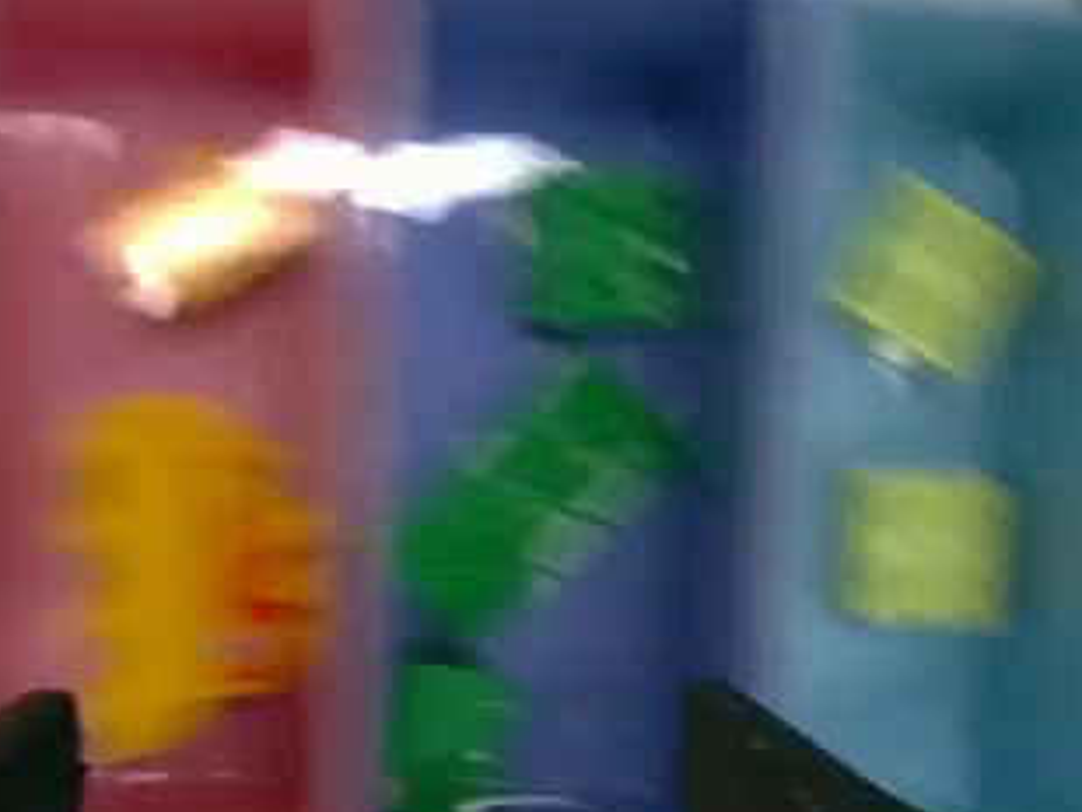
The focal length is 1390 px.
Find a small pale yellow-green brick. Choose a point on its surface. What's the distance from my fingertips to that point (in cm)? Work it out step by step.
Where the fingertips would meet: at (378, 714), depth ≈ 14.9 cm
Small pale yellow-green brick: at (922, 533), depth ≈ 31.4 cm
Forward = object depth - fingertip depth = 31.4 - 14.9 = 16.5 cm
Right of the fingertips ≈ 11.8 cm
Down from the fingertips ≈ -1.9 cm
Total distance = √(forward² + right² + down²) = √(16.5² + 11.8² + (-1.9)²) = 20.4 cm
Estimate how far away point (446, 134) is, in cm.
30.3
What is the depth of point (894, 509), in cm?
31.3
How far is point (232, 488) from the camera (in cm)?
24.7
